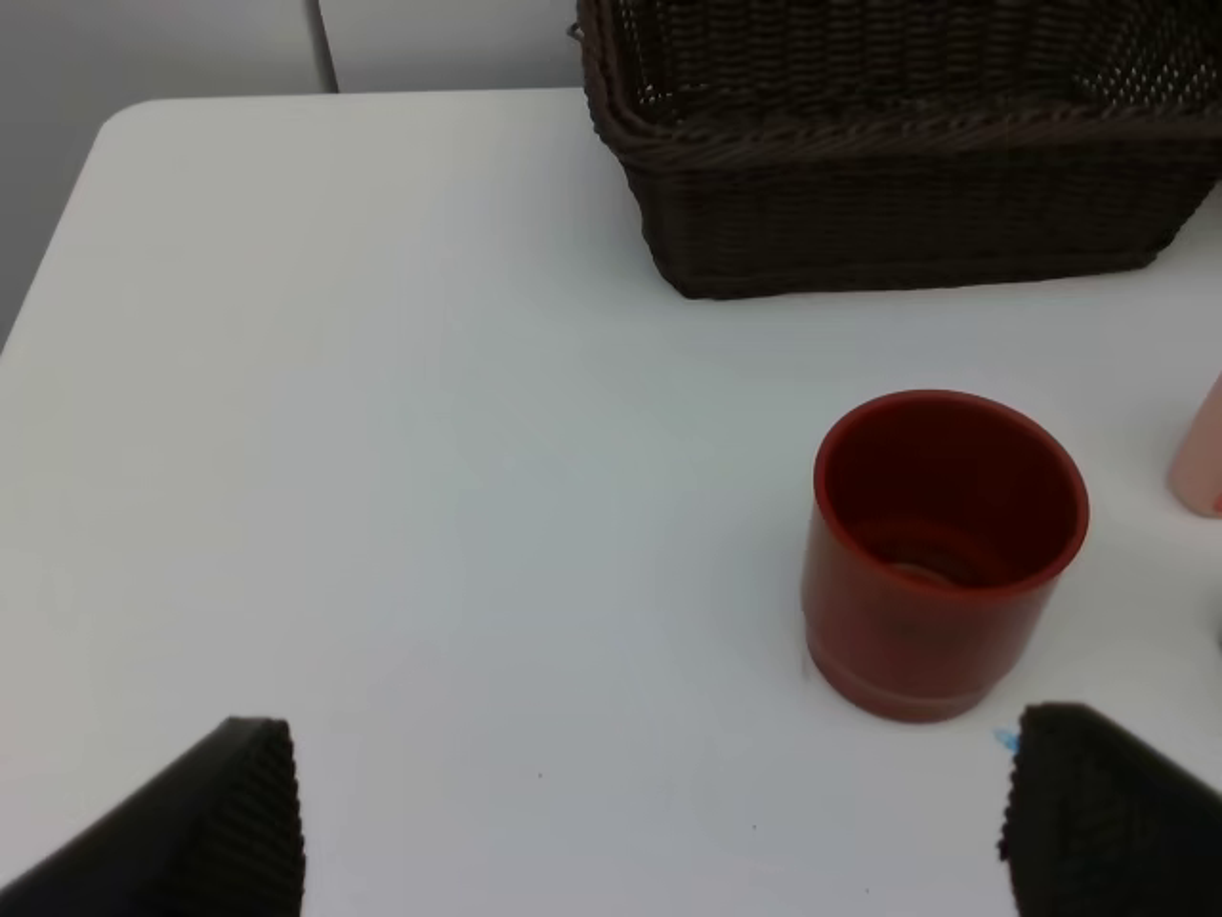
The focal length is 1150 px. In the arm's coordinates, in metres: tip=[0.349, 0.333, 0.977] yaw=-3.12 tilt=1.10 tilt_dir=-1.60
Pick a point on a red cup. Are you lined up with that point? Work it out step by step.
Red cup: pixel (948, 551)
Spot straight below the gripper: below the picture
Gap right in the picture ~ 0.145 m
Gap up in the picture ~ 0.200 m
Picture right, in the arm's axes = (cos(yaw), sin(yaw)) = (cos(-3.12), sin(-3.12)) = (-1.000, -0.022)
Picture up, in the arm's axes = (-sin(yaw), cos(yaw)) = (0.022, -1.000)
Move = gap right * picture right + gap up * picture up = 0.145 * (-1.000, -0.022) + 0.200 * (0.022, -1.000) = (-0.141, -0.203) m
Goal = tip + move = (0.349, 0.333) + (-0.141, -0.203) = (0.208, 0.130) m
Length of the move = sqrt((-0.141)**2 + (-0.203)**2) = 0.247 m
Lined up (within 0.02 m)? 0.247 >= 0.02, so no
